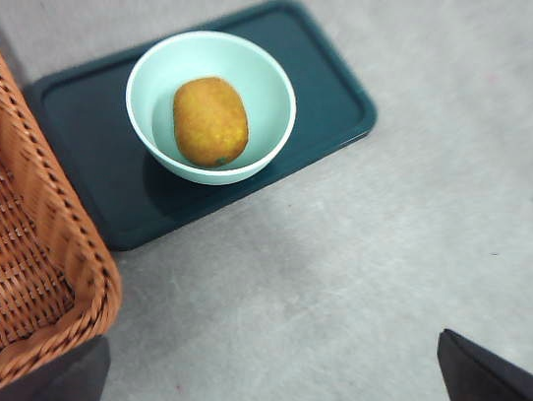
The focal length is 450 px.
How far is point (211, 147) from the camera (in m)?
0.330
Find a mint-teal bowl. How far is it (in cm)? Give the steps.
Location: (268, 69)
Edges: (152, 46), (269, 163)
Size in the image = √((269 − 152)² + (163 − 46)²) = 165 px
True size ≈ 12.5 cm
Depth = focal length × true size / size in the image = 450 × 12.5 / 165 = 34.1 cm
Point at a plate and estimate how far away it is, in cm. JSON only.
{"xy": [337, 94], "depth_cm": 41.1}
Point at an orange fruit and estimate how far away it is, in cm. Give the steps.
Location: (210, 120)
Edges: (174, 127), (246, 116)
Size in the image = √((246 − 174)² + (127 − 116)²) = 73 px
True size ≈ 5.5 cm
Depth = focal length × true size / size in the image = 450 × 5.5 / 73 = 33.9 cm
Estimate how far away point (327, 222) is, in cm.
36.9
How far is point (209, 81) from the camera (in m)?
0.348
